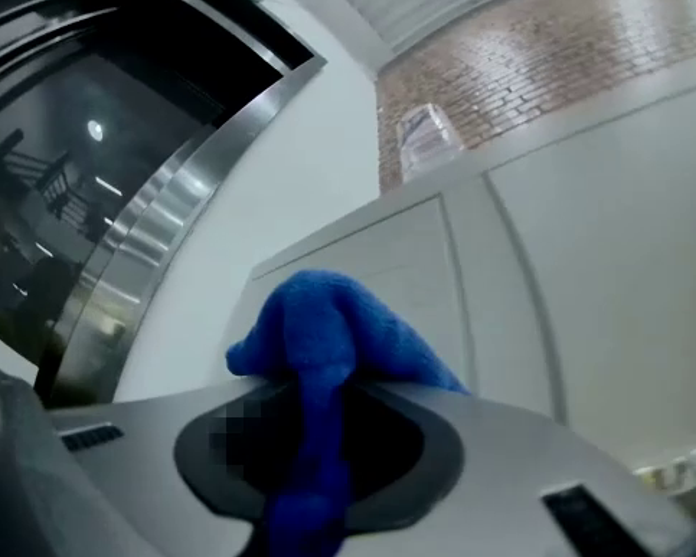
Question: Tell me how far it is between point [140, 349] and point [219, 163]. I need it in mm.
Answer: Around 340 mm.

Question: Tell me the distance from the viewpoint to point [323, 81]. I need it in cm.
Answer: Around 89.0 cm.

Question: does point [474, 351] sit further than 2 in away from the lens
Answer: yep

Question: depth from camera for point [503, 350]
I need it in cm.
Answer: 7.2 cm from the camera.

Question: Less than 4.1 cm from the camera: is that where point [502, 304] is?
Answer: nope

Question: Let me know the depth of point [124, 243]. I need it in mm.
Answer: Roughly 197 mm.

